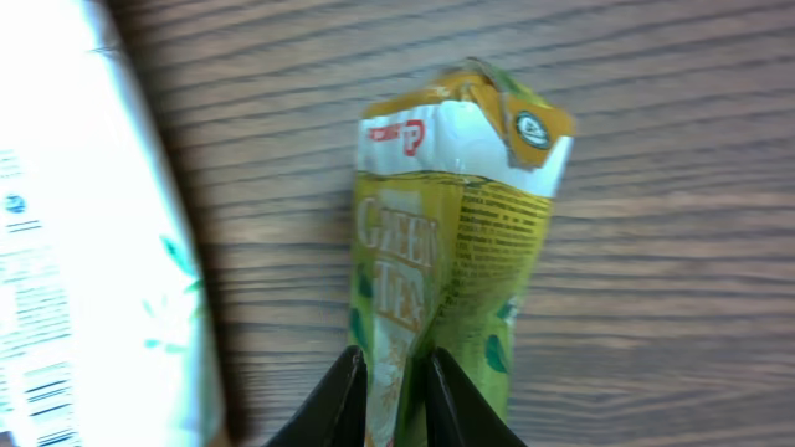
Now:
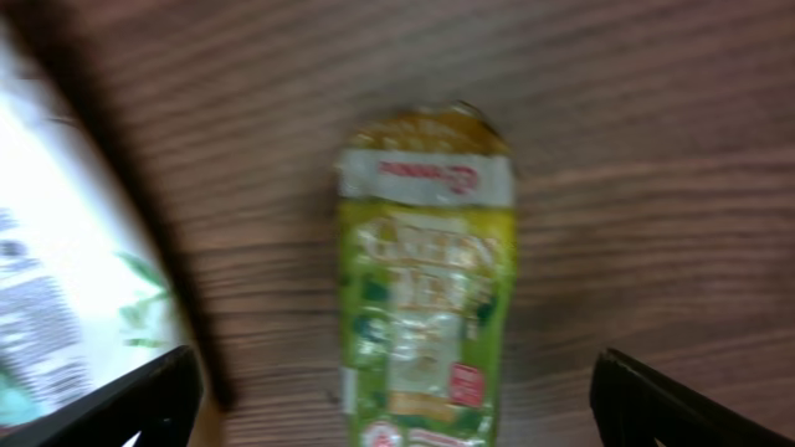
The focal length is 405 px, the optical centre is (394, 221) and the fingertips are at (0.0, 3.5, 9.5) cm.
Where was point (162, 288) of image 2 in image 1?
[192, 278]
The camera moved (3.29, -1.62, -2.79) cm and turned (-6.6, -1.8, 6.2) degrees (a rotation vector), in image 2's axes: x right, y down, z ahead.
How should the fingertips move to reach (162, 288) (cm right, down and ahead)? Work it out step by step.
Match in image 1: (192, 278)
Lens distortion: small
Corrected for the turn = (192, 278) rotated by (6.6, 1.8, -6.2) degrees = (215, 251)
Shift in x = 215 - 162 = 53 px
Pixels from centre = 215 - 394 = -179 px
Depth = (focal length * move right - pixels from centre * move ahead) / shift = (405 * 3.29 - (-179) * (-2.79)) / 53 = (1332.45 - 499.41) / 53 = 833.04 / 53 = 15.7 cm
Right of the camera = (x - centre x) * depth / focal length = (162 - 394) * 15.7 / 405 = -9.0 cm
Down from the camera = (y - centre y) * depth / focal length = (288 - 221) * 15.7 / 405 = 2.6 cm
Offset = (right, down, depth) - fingertips = (-9.0, 2.6, 15.7) - (0.0, 3.5, 9.5) = (-9.0, -0.9, 6.2) cm
Between the fingers? no
